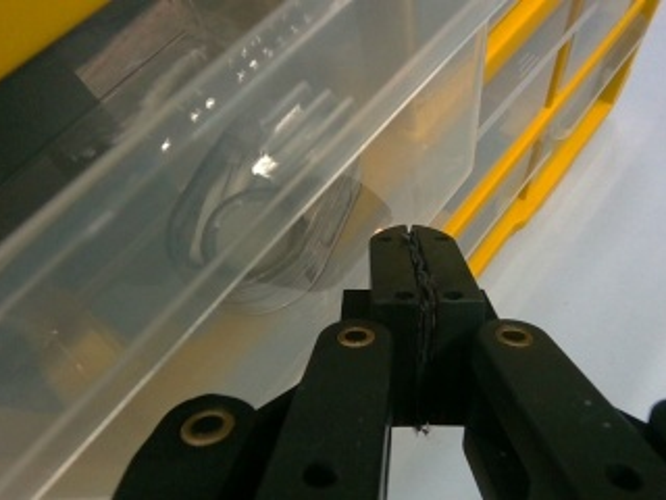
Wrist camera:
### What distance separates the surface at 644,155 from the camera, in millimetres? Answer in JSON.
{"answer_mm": 357}

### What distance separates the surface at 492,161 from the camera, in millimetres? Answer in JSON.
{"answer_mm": 233}

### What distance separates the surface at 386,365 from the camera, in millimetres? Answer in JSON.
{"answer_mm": 67}

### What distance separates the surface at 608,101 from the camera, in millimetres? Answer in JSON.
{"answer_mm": 356}

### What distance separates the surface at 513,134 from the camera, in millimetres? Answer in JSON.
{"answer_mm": 235}

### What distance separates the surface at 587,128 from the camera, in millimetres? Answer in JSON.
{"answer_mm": 353}

